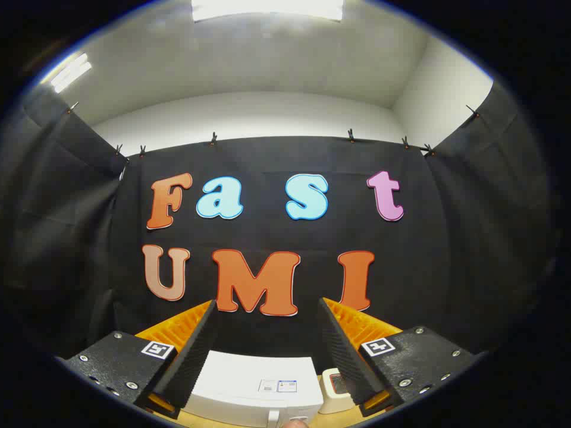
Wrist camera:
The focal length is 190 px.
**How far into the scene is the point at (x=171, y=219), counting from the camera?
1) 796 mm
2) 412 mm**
1

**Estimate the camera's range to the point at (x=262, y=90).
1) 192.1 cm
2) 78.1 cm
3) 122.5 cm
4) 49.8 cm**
1

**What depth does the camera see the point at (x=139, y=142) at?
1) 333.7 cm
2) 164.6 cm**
2

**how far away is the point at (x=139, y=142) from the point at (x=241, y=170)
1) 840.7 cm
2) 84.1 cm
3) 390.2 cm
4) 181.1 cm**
4

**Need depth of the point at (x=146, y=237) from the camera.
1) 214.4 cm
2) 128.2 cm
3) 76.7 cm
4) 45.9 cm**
3

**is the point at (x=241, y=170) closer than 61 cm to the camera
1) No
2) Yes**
1

